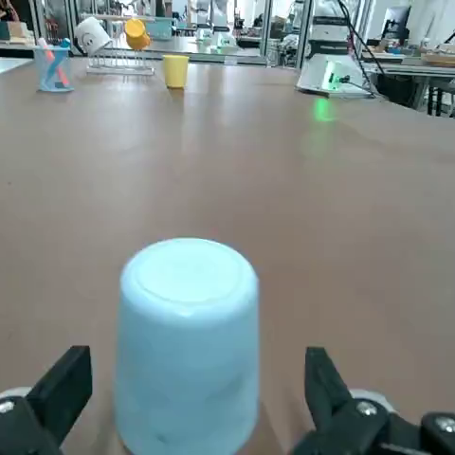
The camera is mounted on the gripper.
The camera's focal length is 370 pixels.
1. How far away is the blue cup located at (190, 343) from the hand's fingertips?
20 mm
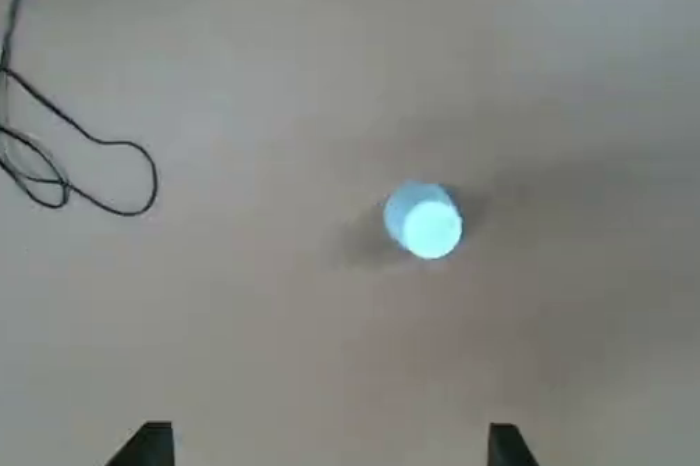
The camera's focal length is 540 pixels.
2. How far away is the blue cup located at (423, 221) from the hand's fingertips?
367 mm
